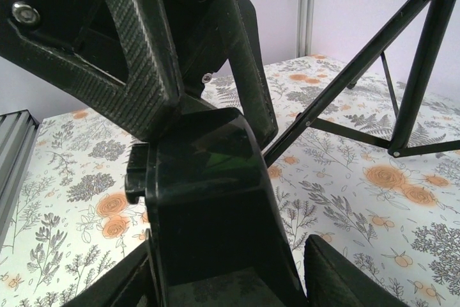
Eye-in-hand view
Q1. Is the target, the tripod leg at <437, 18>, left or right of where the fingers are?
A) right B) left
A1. A)

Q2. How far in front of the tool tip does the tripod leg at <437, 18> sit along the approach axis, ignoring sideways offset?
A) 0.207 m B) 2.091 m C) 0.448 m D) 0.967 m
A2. A)

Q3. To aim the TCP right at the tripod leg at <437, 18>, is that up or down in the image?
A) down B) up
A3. B)

